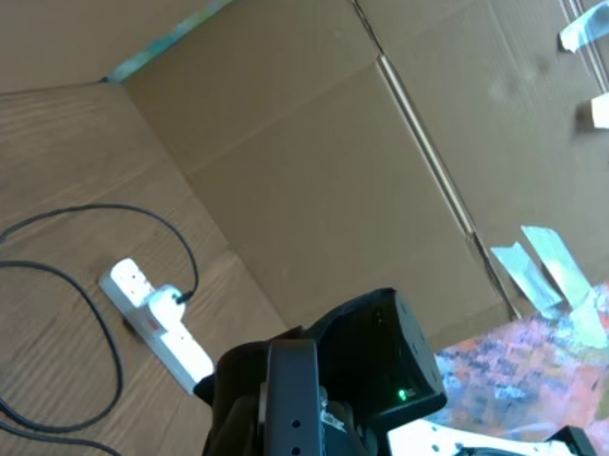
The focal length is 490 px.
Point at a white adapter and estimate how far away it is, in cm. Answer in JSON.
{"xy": [148, 304], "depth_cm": 60.7}
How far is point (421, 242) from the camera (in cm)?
96.3
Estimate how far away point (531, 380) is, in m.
1.065
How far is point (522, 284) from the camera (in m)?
0.971
